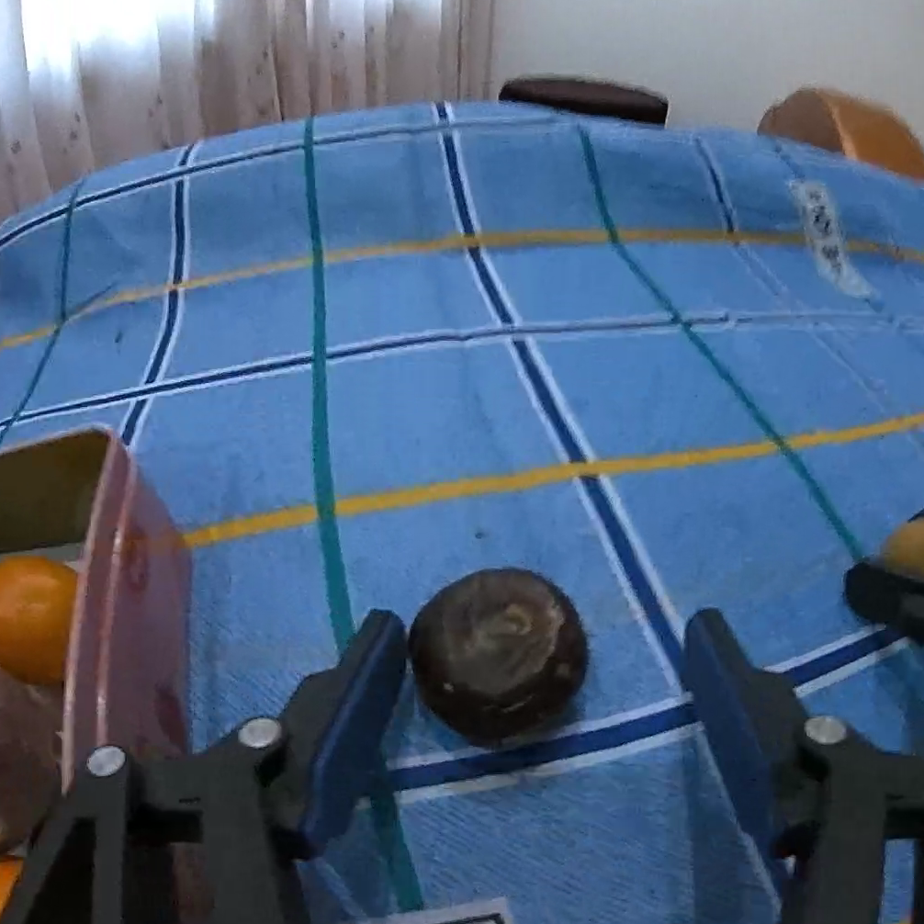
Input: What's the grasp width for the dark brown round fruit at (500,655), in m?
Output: Width-wise, the dark brown round fruit at (500,655) comes in at 0.037 metres.
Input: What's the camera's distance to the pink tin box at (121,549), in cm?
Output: The depth of the pink tin box at (121,549) is 9.8 centimetres.
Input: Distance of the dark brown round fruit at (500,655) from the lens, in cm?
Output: Looking through the camera, the dark brown round fruit at (500,655) is about 11.0 centimetres away.
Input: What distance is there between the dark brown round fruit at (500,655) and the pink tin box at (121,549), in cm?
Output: The actual distance between the dark brown round fruit at (500,655) and the pink tin box at (121,549) is close to 8.8 centimetres.
